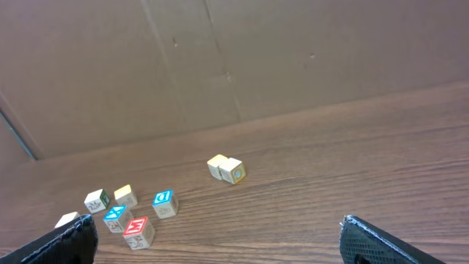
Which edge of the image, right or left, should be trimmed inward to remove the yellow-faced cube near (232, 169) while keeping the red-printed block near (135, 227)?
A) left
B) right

B)

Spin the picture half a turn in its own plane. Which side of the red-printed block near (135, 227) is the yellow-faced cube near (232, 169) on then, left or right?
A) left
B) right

A)

